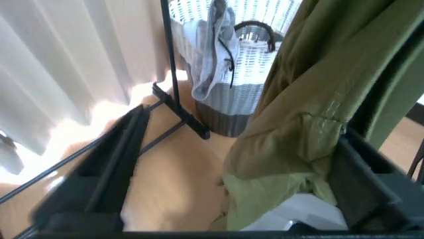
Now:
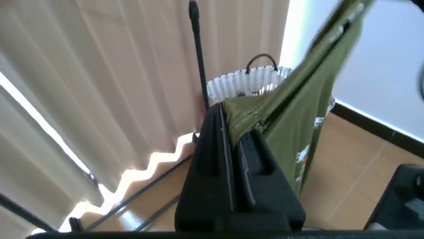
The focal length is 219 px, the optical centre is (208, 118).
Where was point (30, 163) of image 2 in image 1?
out of view
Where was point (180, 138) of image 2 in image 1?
[135, 88]
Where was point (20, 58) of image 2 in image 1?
out of view
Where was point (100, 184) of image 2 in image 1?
[16, 143]
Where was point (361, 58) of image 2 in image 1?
out of view
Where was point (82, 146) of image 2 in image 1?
out of view
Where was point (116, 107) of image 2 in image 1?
[25, 20]
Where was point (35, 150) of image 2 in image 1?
out of view
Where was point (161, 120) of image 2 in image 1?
[107, 56]
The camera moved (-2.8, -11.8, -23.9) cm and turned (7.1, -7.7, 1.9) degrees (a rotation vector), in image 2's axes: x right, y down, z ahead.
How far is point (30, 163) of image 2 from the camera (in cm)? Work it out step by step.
Same point in image 1: out of view, so can't triangulate
Depth by eye ~ 82.7 cm
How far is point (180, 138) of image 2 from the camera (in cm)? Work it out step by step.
Same point in image 1: (135, 88)
Lens distortion: small
Without the rotation = (135, 88) rotated by (-7.1, 7.7, -1.9) degrees = (167, 118)
Parallax in y = 118 - 138 = -20 px
Pixels from centre = 118 - 118 = 0 px
Depth = (focal length * move down - pixels from centre * move ahead) / parallax = (219 * (-11.8) - 0 * (-23.9)) / (-20) = (-2584.2 - 0) / (-20) = -2584.2 / (-20) = 129.2 cm
